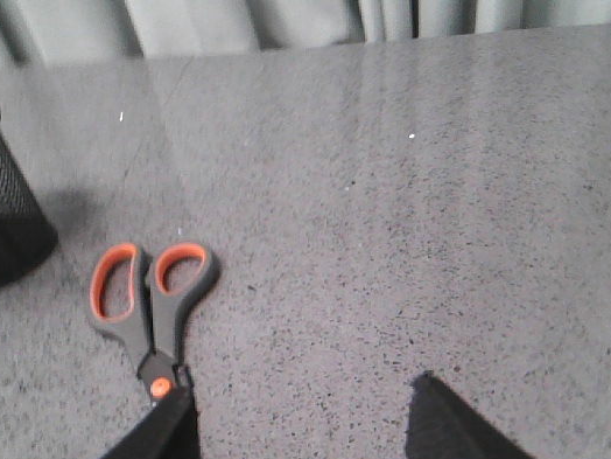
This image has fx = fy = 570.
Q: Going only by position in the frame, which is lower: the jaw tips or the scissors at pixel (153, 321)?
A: the jaw tips
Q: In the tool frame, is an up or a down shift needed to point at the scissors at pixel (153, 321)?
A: down
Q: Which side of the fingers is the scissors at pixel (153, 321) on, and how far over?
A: left: 8.3 cm
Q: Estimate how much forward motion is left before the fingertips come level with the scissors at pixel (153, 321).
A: 19.0 cm
